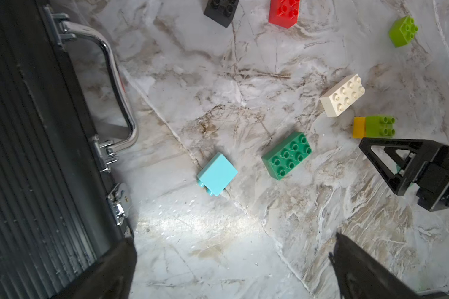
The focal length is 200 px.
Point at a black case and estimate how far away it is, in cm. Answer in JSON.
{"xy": [14, 133], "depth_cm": 13.5}
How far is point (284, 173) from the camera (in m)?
0.260
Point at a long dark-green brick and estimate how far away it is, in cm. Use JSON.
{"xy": [287, 155], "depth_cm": 26.2}
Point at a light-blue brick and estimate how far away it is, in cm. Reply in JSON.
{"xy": [218, 175], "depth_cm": 23.7}
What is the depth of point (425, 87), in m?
0.394
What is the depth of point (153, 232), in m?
0.230
